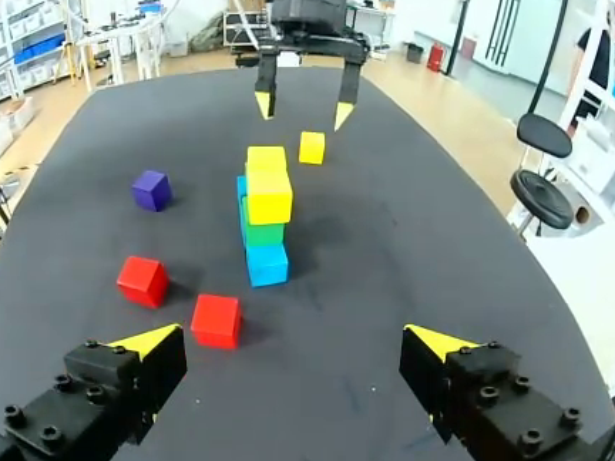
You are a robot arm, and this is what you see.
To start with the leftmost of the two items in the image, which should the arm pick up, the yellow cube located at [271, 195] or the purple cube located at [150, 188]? the purple cube
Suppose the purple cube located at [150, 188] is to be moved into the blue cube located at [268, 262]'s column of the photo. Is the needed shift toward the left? no
